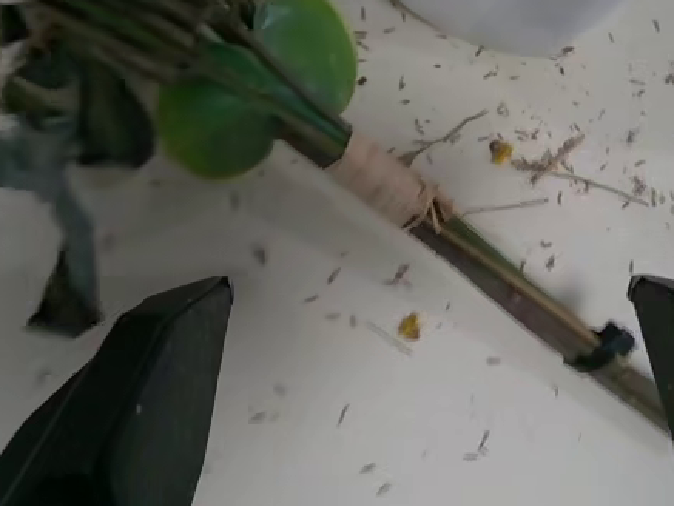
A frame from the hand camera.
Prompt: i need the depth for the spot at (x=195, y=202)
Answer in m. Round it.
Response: 0.14 m

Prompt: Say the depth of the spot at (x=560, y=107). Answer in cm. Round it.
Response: 17 cm

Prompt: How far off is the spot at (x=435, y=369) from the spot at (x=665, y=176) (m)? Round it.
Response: 0.09 m

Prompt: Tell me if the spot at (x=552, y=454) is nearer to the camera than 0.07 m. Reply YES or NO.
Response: NO

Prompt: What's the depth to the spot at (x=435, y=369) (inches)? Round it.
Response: 6 in

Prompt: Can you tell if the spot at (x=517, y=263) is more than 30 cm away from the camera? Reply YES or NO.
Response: NO

